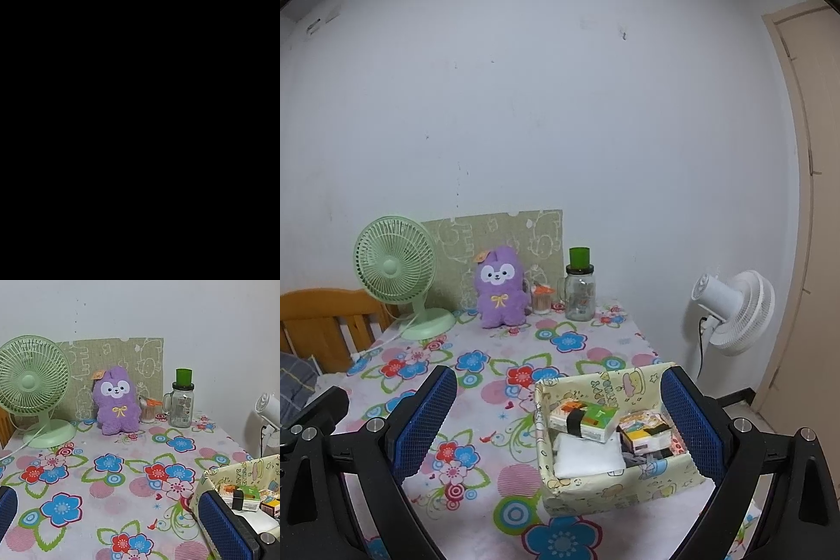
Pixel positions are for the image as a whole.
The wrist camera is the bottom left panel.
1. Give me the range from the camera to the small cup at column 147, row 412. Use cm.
74.1 centimetres
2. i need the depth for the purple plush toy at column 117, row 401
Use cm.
66.4 centimetres
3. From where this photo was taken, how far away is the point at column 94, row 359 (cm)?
71.5 centimetres
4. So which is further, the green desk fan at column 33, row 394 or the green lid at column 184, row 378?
The green lid
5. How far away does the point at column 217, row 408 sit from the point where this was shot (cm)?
90.2 centimetres
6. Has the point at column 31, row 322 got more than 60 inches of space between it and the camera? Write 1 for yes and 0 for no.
0
